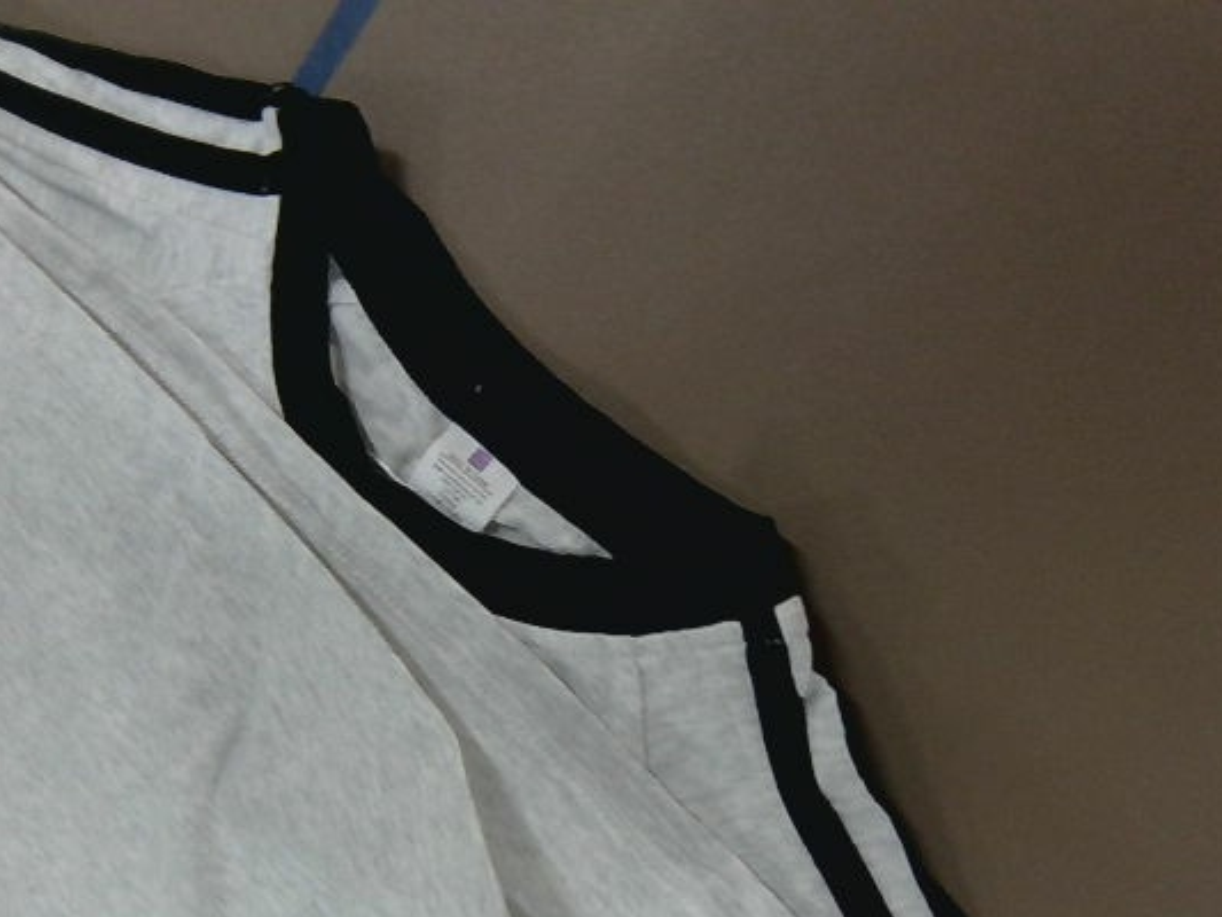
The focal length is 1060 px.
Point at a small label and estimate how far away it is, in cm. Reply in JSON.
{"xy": [468, 468], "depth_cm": 29.2}
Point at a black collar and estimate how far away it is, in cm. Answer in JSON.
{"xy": [530, 551], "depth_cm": 28.9}
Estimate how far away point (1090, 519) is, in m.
0.246
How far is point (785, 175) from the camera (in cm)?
26.0
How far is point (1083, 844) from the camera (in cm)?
25.3
